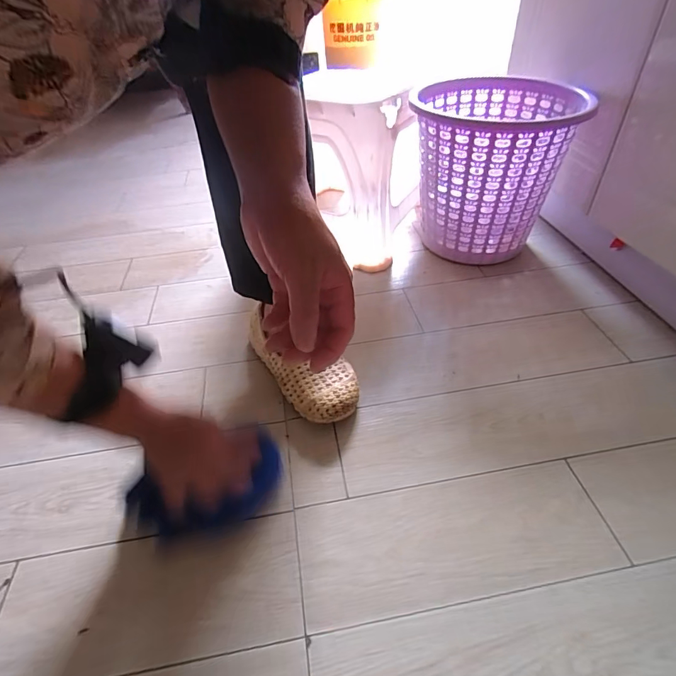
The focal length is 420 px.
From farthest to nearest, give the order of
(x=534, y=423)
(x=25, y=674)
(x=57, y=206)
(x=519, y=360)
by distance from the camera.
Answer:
1. (x=57, y=206)
2. (x=519, y=360)
3. (x=534, y=423)
4. (x=25, y=674)

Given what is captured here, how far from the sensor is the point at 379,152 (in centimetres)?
67.3

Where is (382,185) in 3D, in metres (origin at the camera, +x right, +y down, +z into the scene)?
(0.074, -0.254, 0.698)

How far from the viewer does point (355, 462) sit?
48.6cm

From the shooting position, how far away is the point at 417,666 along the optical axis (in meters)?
0.346

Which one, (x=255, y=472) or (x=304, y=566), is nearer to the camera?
(x=304, y=566)

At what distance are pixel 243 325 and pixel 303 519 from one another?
1.115 feet

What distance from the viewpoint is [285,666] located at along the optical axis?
0.352 m

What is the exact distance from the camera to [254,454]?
1.542 feet

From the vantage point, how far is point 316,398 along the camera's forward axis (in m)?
0.512

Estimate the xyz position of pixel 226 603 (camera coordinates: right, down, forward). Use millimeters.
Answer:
(-104, 247, 387)

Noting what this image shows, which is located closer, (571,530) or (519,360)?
(571,530)

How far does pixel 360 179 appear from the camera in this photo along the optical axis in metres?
0.692

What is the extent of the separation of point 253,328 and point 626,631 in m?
0.521

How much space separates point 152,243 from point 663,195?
0.976 metres

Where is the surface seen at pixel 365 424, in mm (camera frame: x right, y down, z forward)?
(35, 109, 528)

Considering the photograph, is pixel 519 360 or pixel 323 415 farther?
pixel 519 360

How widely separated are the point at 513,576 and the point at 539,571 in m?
0.025

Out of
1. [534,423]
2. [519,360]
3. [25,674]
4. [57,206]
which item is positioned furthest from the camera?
[57,206]

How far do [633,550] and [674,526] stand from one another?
57mm

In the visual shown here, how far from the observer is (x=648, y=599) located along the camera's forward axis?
1.217ft

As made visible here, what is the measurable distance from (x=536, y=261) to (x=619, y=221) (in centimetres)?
15.3

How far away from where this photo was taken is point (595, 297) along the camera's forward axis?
66.7 cm
